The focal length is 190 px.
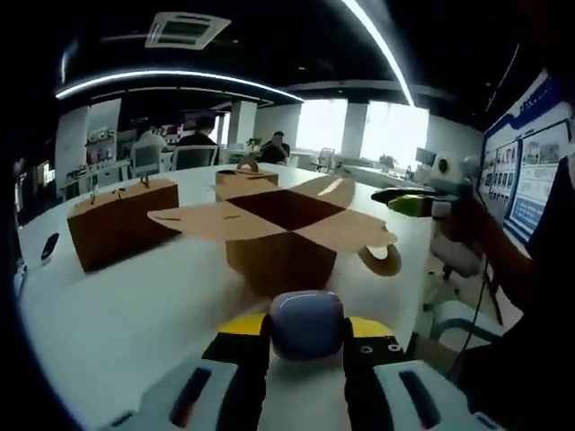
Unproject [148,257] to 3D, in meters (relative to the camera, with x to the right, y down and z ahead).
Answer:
(-0.211, 0.037, 0.198)

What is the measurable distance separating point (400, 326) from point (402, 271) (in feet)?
0.365

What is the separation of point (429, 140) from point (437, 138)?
7.92 inches

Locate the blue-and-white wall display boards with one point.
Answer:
[539, 175]

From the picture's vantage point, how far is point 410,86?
2330mm

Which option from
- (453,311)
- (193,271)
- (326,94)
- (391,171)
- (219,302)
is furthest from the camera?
(326,94)

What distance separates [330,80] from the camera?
3213 mm

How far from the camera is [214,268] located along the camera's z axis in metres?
0.210

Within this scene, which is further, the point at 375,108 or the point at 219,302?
the point at 375,108

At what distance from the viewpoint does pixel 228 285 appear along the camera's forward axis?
7.43 inches

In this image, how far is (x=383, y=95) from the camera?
10.573ft

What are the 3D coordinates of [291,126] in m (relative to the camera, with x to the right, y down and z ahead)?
(-0.275, -2.977, 4.813)

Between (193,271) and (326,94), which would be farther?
(326,94)

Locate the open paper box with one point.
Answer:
(283, 235)

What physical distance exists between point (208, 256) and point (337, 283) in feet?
0.551

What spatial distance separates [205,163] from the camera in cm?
151.7

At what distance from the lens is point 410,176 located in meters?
2.065

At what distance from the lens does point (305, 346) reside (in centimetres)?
9.5
